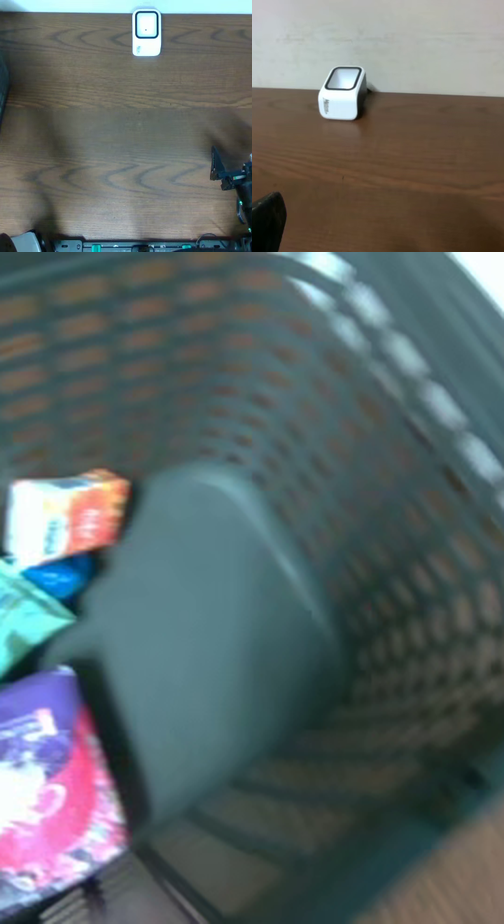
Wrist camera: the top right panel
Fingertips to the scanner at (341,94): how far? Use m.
0.409 m.
